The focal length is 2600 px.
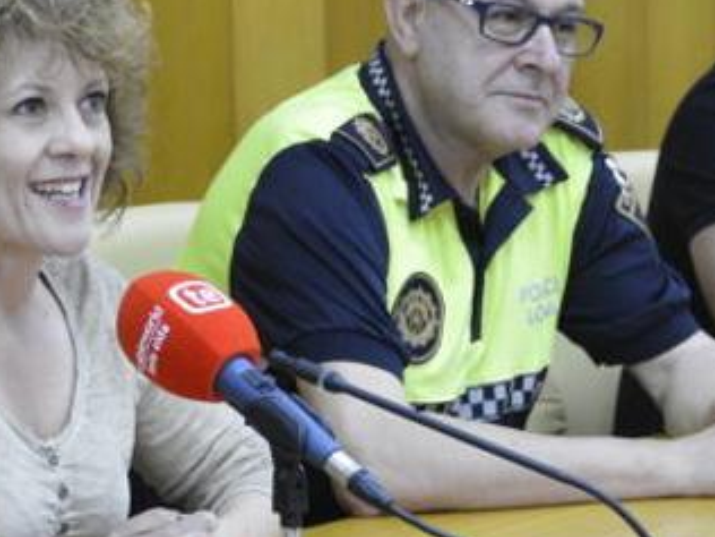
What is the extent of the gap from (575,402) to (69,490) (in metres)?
1.35

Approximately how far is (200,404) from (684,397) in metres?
0.73

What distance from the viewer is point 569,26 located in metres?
3.05

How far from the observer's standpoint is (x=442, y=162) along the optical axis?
3035mm

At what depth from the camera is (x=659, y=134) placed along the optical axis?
4941 millimetres

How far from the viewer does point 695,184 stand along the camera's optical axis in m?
3.51

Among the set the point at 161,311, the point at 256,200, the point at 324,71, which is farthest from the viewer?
the point at 324,71

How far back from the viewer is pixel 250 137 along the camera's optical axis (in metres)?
2.99

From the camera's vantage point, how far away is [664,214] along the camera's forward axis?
361cm

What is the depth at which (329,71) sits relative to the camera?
169 inches

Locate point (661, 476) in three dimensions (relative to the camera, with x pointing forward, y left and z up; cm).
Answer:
(280, -33, -22)

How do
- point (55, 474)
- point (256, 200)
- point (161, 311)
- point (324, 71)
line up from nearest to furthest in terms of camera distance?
1. point (161, 311)
2. point (55, 474)
3. point (256, 200)
4. point (324, 71)

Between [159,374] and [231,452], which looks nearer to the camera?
[159,374]

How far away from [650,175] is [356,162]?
1242 mm

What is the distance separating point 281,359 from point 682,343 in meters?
1.26

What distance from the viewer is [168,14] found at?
13.2ft

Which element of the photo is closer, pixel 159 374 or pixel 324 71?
pixel 159 374

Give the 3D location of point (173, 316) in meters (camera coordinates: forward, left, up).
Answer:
(2.02, 0.14, -0.04)

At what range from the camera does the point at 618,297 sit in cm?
318

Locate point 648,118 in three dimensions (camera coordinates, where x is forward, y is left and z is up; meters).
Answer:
(4.92, -0.55, 0.28)

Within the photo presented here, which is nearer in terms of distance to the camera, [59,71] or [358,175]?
[59,71]

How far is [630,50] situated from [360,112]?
1.96 meters

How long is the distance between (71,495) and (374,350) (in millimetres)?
469
